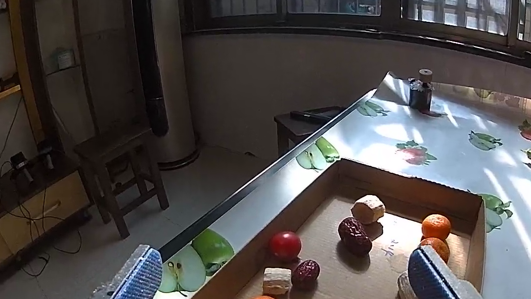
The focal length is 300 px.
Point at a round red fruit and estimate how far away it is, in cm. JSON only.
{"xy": [285, 245], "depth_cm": 28.3}
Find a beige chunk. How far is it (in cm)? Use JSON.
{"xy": [276, 280], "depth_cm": 24.7}
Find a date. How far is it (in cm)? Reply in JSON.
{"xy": [305, 273], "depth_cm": 25.9}
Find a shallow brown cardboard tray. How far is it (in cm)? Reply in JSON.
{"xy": [478, 252], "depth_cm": 25.0}
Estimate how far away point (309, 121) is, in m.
1.334
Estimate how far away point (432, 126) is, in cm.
59.0
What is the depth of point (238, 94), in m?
1.854
